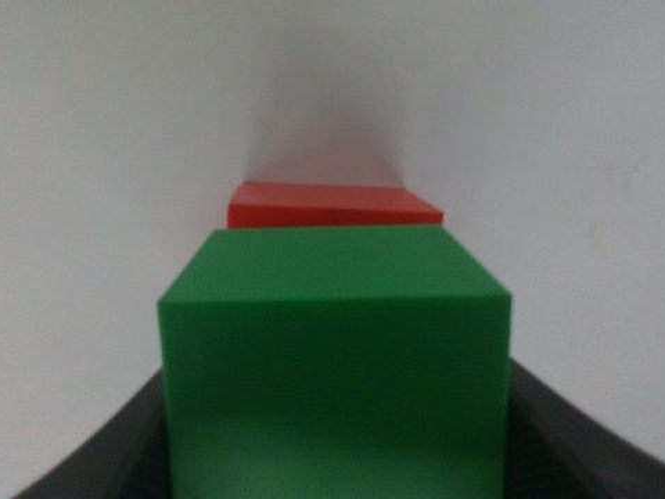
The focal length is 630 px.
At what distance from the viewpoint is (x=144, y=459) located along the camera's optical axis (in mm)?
84

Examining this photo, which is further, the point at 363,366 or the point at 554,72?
the point at 554,72

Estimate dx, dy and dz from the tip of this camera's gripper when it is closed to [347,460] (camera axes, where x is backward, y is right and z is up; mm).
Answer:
(17, 2, -5)

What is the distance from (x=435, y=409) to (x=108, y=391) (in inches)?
5.31

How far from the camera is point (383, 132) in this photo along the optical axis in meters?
0.18

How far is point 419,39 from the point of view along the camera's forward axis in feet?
0.59

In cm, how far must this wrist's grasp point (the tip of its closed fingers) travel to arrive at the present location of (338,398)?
2.0

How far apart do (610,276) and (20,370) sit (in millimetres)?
187

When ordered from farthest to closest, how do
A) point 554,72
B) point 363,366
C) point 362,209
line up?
1. point 554,72
2. point 362,209
3. point 363,366

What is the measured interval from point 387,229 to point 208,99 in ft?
0.23

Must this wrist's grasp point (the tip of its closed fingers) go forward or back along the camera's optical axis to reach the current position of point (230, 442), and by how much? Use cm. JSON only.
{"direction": "back", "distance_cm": 1.9}

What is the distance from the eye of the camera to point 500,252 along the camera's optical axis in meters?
0.19

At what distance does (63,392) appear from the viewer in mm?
200

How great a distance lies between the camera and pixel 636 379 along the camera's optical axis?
0.20 metres

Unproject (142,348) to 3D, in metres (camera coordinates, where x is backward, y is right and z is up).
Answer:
(-0.197, -0.060, -0.031)

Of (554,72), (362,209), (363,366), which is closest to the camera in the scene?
(363,366)

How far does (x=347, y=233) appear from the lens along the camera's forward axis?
0.14 meters

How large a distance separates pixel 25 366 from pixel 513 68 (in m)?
0.17

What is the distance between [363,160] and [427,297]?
9.5cm

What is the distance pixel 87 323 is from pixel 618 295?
16.5 cm

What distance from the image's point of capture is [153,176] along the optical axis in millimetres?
186

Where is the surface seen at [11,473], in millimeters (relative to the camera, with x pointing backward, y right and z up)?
(-206, -107, -74)

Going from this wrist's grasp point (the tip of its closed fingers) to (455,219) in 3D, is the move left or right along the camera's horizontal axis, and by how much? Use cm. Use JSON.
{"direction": "right", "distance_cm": 3.7}

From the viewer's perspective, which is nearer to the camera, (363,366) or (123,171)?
(363,366)

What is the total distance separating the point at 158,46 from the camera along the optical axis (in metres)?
0.18

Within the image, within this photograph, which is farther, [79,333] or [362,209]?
[79,333]

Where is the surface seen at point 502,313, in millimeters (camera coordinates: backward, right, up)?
(-99, 26, -10)
